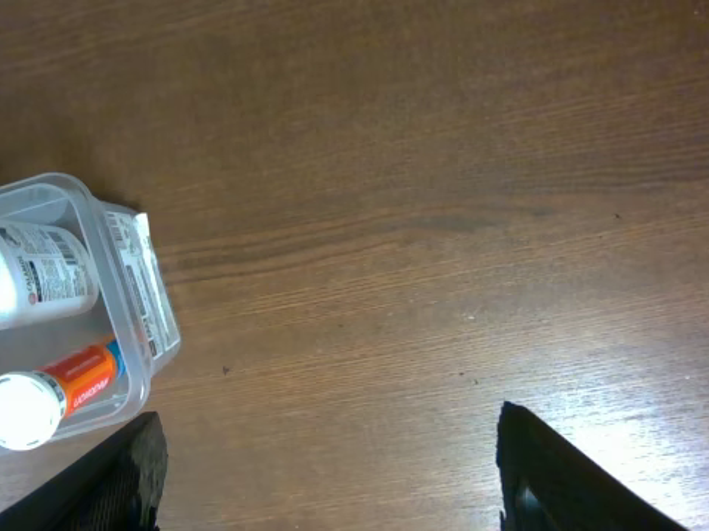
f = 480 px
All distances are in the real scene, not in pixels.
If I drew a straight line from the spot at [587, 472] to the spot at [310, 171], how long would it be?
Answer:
28.4 centimetres.
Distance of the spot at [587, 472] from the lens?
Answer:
7.1 centimetres.
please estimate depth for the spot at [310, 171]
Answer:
33.1 centimetres.
